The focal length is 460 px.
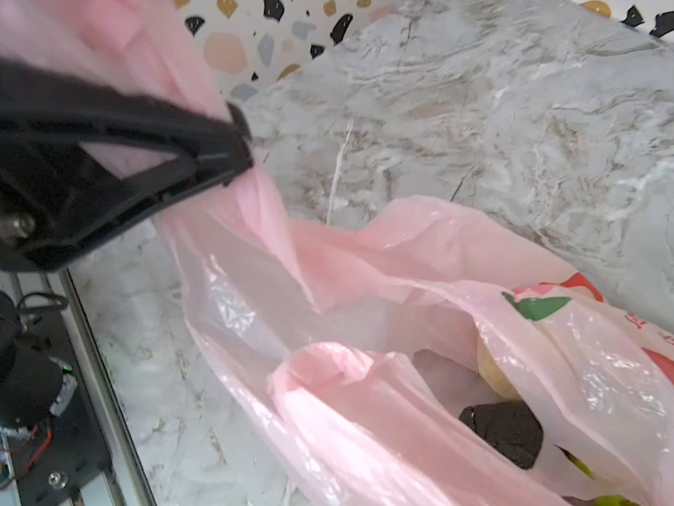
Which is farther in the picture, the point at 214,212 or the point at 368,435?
the point at 214,212

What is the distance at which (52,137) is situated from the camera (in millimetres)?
125

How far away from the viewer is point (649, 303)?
341mm

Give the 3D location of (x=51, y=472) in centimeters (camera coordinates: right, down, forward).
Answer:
(-23.4, 17.4, 40.9)

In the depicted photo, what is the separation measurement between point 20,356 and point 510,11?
678 mm

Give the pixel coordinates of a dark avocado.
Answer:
(506,429)

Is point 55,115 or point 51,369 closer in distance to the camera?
point 55,115

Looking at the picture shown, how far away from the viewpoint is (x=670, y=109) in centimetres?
45.7

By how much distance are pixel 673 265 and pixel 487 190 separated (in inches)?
7.32

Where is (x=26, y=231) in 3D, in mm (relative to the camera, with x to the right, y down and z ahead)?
(-87, -4, 149)

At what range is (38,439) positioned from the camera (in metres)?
0.429

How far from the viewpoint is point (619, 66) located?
1.701 ft

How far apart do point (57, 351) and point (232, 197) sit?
42.4 centimetres

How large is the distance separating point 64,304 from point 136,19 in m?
0.484

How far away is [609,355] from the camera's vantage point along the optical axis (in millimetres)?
187

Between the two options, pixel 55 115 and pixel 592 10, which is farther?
pixel 592 10

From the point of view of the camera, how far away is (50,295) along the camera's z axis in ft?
1.779

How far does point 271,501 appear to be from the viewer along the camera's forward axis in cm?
34.4
